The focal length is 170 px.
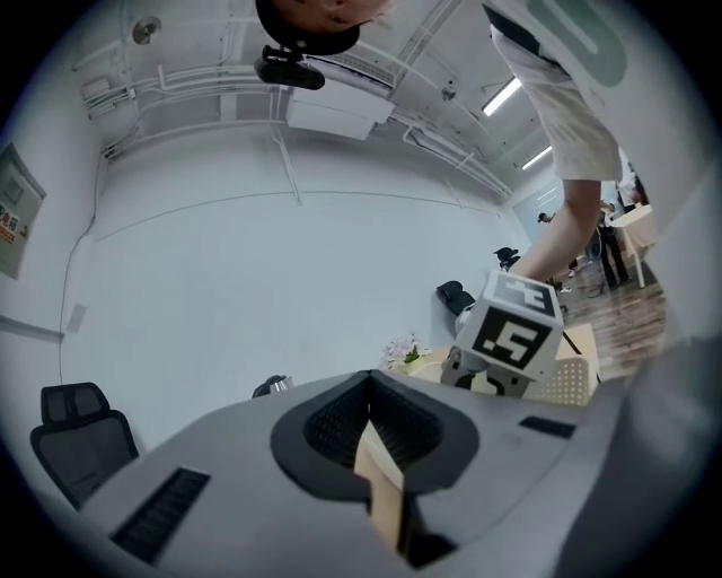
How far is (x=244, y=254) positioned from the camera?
896 mm

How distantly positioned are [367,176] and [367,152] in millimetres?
509

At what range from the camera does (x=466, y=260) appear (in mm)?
1890

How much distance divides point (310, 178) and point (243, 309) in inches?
46.10

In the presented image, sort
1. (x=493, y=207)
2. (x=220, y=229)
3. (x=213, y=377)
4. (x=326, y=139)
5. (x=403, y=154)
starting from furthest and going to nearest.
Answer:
(x=493, y=207) > (x=403, y=154) > (x=326, y=139) > (x=220, y=229) > (x=213, y=377)

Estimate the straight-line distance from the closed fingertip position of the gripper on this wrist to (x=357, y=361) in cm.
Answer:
97.1

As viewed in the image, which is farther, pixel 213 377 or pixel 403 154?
pixel 403 154

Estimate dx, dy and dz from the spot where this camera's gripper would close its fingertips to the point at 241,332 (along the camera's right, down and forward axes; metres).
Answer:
(-0.642, 0.179, 0.666)

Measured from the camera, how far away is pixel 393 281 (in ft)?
4.263

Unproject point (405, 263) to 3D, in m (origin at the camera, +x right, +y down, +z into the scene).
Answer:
(0.367, -0.212, 1.415)

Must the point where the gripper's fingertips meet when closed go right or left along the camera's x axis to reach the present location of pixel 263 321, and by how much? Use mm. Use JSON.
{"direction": "left", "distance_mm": 548}

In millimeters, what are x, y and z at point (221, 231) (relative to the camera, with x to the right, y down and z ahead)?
(-881, -355, 861)

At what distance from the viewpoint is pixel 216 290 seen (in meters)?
0.769

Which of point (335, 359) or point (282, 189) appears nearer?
point (335, 359)

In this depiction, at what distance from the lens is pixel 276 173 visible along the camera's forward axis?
115.4cm

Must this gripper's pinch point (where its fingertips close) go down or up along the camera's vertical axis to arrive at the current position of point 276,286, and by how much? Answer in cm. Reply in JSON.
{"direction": "up", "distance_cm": 6.7}

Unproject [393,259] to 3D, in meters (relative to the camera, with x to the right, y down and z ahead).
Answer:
(0.252, -0.242, 1.373)

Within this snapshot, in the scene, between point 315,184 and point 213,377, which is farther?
point 315,184

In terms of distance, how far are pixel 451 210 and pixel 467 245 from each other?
565mm

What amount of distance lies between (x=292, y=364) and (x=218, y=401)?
44.6 centimetres

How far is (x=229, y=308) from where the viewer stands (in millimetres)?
780

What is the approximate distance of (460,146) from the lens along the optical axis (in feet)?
7.732

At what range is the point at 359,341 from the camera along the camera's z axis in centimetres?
104.5

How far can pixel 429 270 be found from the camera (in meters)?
1.525

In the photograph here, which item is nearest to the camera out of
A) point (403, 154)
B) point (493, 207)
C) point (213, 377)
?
point (213, 377)

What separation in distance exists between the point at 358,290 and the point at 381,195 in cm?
105.6

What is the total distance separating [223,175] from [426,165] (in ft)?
9.155
